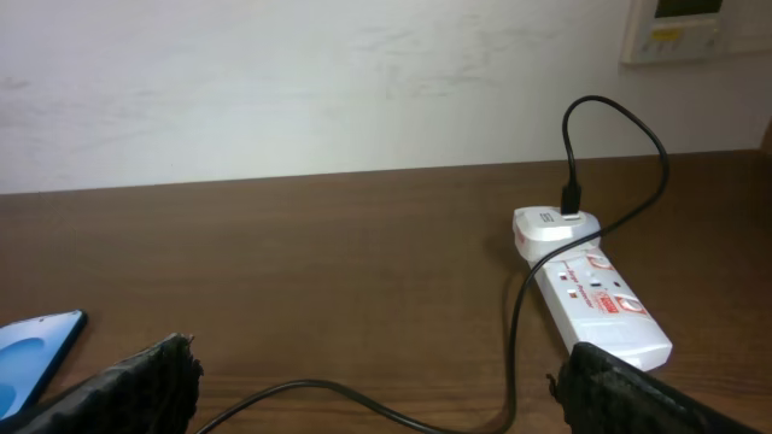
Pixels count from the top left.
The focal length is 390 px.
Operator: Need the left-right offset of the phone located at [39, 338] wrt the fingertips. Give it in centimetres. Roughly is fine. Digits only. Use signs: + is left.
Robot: 30
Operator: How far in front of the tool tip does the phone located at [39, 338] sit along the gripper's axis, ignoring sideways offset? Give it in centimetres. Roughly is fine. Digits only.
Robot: 19
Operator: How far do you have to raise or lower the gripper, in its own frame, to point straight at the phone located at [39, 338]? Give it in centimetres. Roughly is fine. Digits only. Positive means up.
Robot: -17
